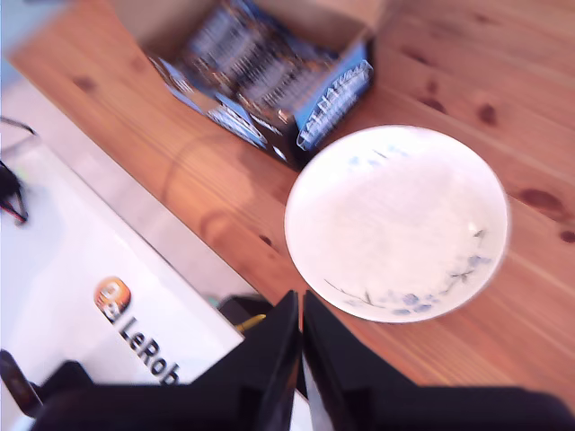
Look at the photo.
Q: how about the spot at (x=44, y=188), is it farther than 20cm from the camera
True or false?
A: True
Q: What's the depth of the spot at (x=72, y=111) in this frame in centimeters? No need to be exact.
A: 58cm
Q: please estimate depth for the spot at (x=128, y=355)
Answer in centimeters. No need to be exact.
A: 39cm
Q: Camera-to-spot at (x=27, y=283) range in centimeters? No need to be exact.
A: 45cm
Q: Find the depth of the spot at (x=57, y=204). Answer in centimeters. No need to be exact.
A: 49cm
